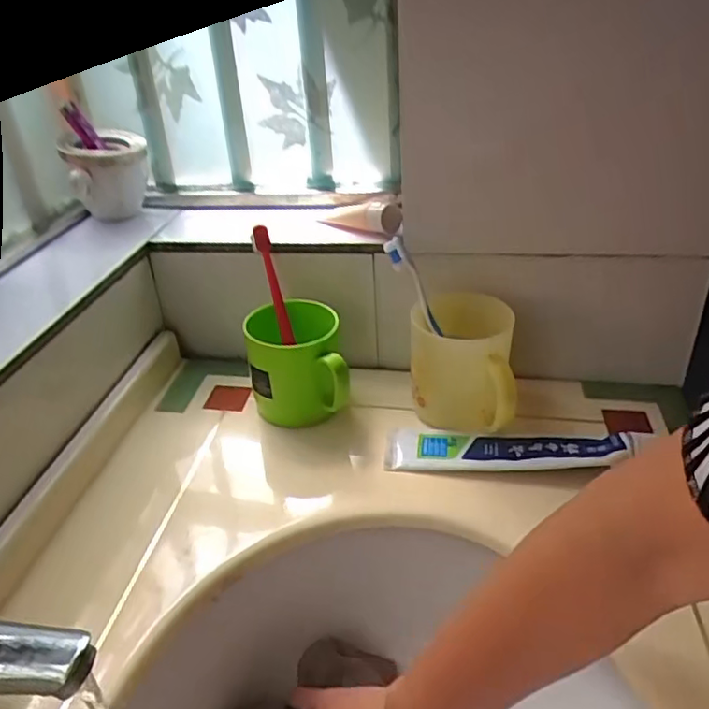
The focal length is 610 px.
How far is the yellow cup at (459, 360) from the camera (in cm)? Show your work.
Endpoints: (463, 292), (464, 433)
Real span: about 12.6 cm
Apparent span = sqrt((464 - 463)^2 + (433 - 292)^2) = 141 px
Distance = focal length * real span / apparent span = 610 * 12.6 / 141 = 54.5 cm
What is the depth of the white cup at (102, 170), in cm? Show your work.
Endpoints: (56, 147), (147, 147)
Real span: about 9.6 cm
Apparent span = 147 - 56 = 91 px
Distance = focal length * real span / apparent span = 610 * 9.6 / 91 = 64.4 cm
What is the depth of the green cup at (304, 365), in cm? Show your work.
Endpoints: (295, 299), (295, 427)
Real span: about 11.8 cm
Apparent span = 427 - 299 = 128 px
Distance = focal length * real span / apparent span = 610 * 11.8 / 128 = 56.2 cm
